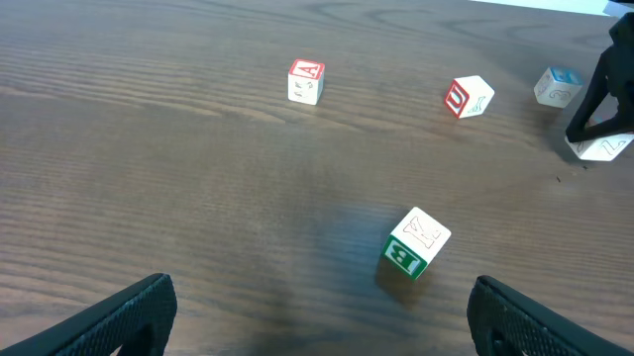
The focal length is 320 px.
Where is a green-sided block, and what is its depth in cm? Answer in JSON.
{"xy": [419, 236], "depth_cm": 20.6}
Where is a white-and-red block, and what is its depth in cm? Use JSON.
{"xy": [470, 94], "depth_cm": 31.0}
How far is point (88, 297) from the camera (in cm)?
19.6
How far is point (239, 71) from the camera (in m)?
0.353
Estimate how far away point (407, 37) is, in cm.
43.2
